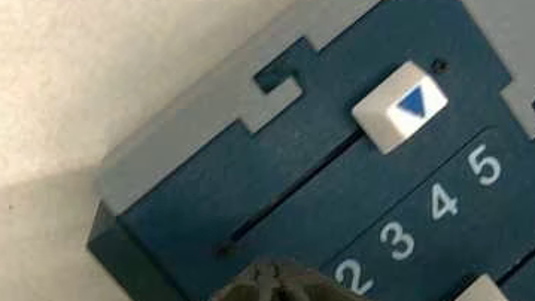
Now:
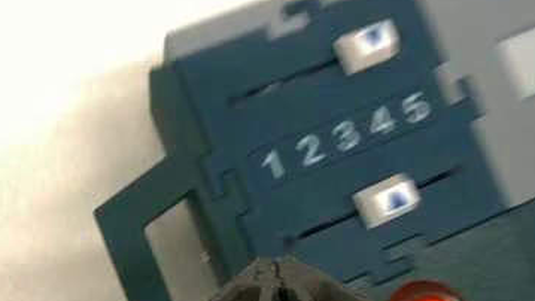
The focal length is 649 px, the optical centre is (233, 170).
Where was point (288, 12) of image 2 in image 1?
moved
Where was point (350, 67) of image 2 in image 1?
moved
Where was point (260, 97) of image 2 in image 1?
moved
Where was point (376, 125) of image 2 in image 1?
moved
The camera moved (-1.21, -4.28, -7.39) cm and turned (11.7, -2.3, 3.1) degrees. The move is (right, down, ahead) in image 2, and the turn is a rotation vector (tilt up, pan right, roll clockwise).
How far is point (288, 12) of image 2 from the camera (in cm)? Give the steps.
In image 1: it moved, so can't triangulate
Estimated depth ≈ 24.4 cm
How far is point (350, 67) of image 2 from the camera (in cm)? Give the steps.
In image 1: it moved, so can't triangulate
Estimated depth ≈ 23.7 cm
